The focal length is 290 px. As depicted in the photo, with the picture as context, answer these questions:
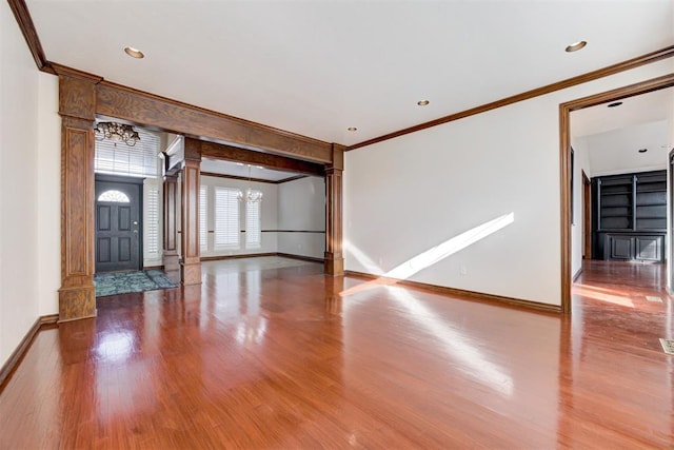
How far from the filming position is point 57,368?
2.12m

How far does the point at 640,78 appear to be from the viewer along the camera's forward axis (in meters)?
2.96

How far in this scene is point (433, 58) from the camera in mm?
2918

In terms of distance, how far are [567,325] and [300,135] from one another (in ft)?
15.6

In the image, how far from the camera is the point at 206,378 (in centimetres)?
198

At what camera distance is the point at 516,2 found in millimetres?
2197

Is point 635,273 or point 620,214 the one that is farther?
point 620,214

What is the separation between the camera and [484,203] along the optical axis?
4.11 m

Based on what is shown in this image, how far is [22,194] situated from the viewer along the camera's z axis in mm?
2508

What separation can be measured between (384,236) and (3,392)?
15.8ft

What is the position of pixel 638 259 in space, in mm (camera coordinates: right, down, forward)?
(8140, 938, 7773)

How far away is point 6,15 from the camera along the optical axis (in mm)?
2066

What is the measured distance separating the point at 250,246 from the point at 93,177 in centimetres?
661

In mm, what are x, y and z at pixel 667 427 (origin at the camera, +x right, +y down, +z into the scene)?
(1704, 1044, 1487)

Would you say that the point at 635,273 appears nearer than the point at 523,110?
No

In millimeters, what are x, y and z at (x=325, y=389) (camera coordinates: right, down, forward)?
(-71, 1056, 1852)

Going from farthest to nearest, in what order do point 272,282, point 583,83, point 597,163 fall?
1. point 597,163
2. point 272,282
3. point 583,83

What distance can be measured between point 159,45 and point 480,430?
3.82m

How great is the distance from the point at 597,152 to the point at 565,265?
6.45 meters

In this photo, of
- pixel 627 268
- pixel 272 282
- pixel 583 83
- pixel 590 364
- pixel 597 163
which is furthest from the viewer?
pixel 597 163

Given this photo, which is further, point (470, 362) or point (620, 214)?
point (620, 214)

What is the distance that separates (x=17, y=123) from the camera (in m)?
2.36

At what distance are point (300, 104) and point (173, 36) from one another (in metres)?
1.74
